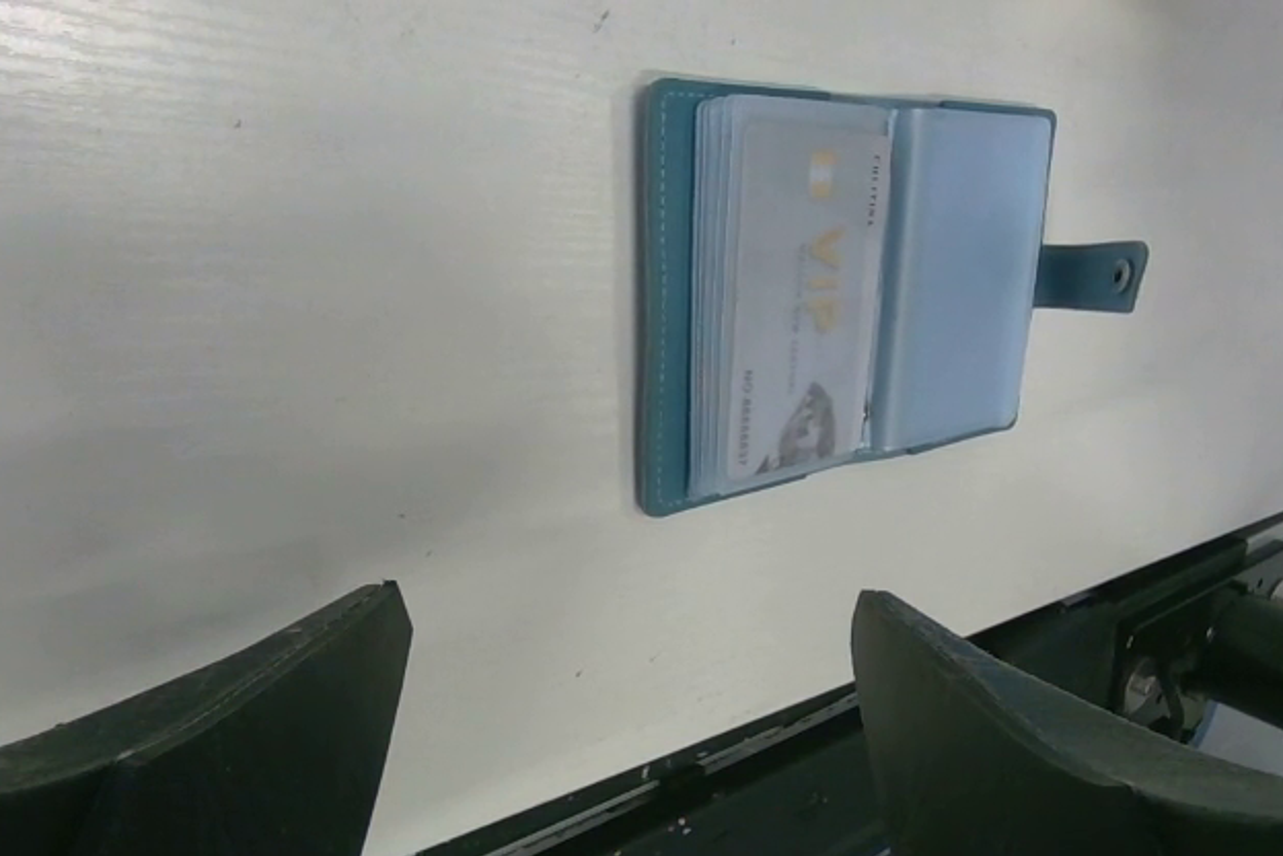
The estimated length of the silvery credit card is 8.9 cm.
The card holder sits 26.8 cm from the camera.
